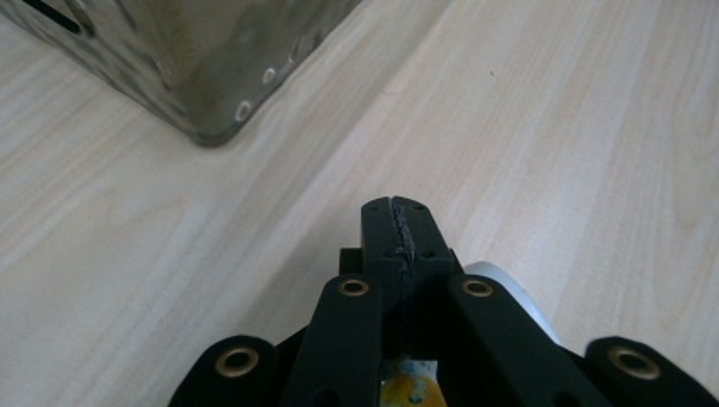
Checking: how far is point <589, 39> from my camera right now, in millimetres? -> 179 mm.
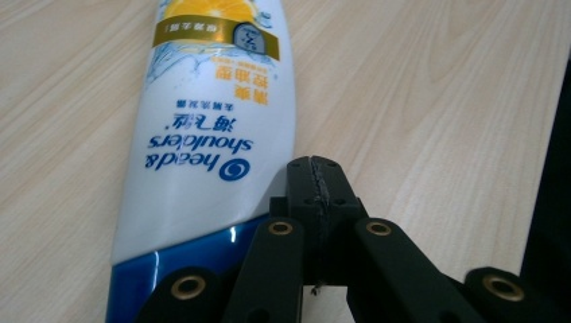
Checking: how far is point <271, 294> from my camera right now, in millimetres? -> 51 mm.
